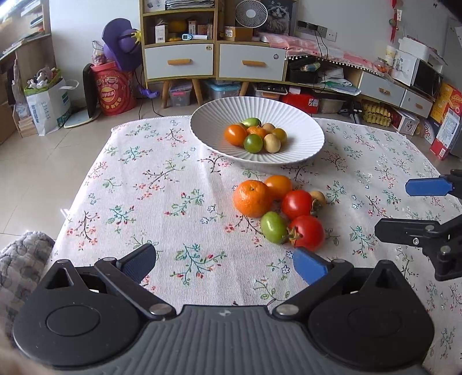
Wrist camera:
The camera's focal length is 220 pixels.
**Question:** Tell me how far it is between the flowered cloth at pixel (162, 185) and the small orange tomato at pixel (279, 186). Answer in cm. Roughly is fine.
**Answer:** Straight line: 15 cm.

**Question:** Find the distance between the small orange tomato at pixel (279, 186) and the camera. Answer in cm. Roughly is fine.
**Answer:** The small orange tomato at pixel (279, 186) sits about 24 cm away.

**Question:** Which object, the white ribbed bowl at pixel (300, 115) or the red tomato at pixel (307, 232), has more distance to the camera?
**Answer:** Probably the white ribbed bowl.

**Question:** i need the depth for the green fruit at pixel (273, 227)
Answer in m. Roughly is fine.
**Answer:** Estimated at 0.21 m.

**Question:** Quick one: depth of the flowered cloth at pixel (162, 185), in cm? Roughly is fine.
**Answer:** The depth is 27 cm.

